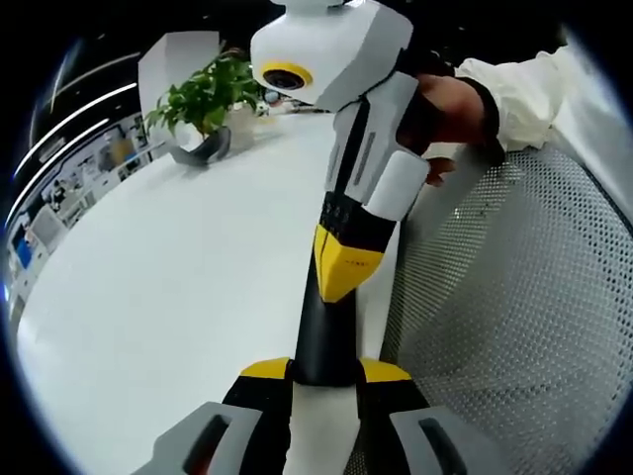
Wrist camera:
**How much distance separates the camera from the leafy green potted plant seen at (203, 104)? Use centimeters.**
36.4 centimeters

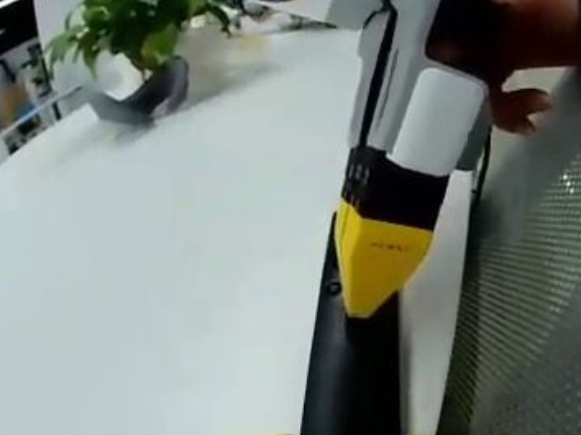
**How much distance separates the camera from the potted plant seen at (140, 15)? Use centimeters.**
46.3 centimeters

